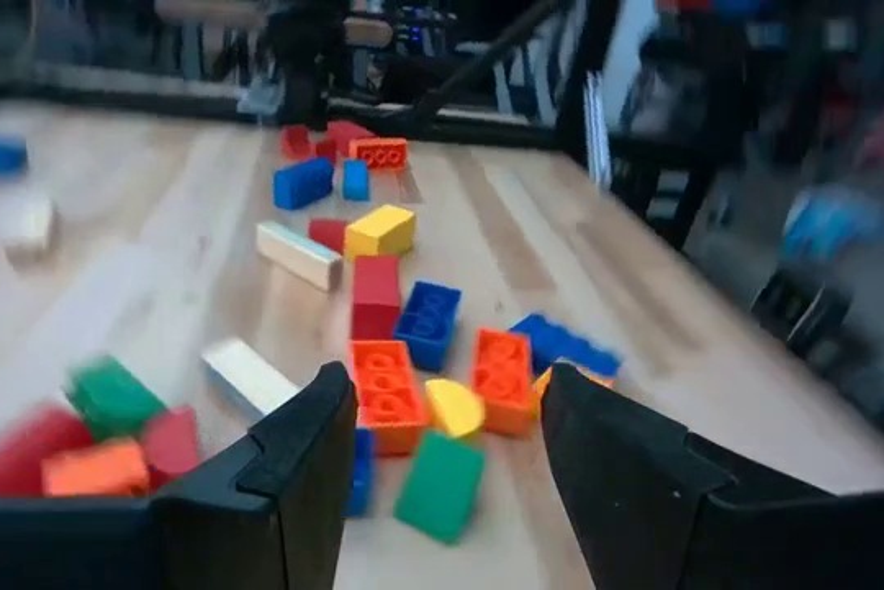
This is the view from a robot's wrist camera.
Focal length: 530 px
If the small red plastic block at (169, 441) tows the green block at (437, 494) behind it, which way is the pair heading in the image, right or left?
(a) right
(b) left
b
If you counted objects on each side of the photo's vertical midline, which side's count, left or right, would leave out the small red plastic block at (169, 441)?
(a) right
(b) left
a
